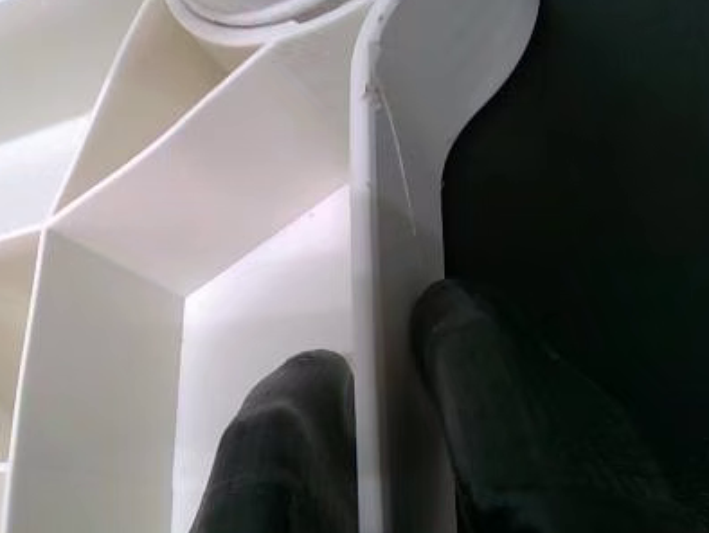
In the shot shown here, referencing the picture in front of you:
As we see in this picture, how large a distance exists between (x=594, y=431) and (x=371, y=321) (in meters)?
0.028

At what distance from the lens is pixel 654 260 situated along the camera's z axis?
117 millimetres

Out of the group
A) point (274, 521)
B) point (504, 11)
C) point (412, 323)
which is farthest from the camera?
point (504, 11)

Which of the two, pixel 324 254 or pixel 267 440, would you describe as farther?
pixel 324 254

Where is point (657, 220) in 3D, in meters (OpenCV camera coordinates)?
(0.048, -0.007, 0.119)

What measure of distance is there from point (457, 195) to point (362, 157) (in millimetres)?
37

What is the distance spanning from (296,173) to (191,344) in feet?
0.143

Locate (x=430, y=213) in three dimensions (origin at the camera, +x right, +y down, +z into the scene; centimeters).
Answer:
(1.2, -0.8, 11.7)

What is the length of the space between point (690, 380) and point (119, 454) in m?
0.097

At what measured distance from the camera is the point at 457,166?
0.130m

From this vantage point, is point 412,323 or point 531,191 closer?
point 412,323

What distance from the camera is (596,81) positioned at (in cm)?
13.1

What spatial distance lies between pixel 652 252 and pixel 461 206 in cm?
3.1

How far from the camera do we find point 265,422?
7.6cm

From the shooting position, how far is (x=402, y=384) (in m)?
0.085

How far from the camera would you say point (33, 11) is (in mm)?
162

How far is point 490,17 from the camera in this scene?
11.9 centimetres

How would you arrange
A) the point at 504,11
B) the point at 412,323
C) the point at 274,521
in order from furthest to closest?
the point at 504,11 → the point at 412,323 → the point at 274,521

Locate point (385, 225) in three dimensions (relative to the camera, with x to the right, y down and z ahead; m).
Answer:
(0.004, -0.005, 0.092)

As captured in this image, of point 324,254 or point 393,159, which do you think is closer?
point 393,159

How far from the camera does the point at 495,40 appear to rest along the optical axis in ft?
0.406

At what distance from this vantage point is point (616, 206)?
0.400ft

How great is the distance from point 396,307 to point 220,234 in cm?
7.0
